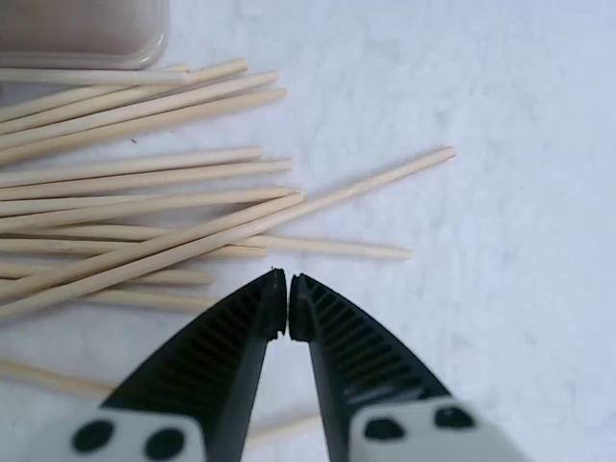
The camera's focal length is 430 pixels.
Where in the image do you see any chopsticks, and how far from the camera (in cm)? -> [145, 213], 18 centimeters
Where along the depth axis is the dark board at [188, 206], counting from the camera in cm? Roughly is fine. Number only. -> no dark board in view
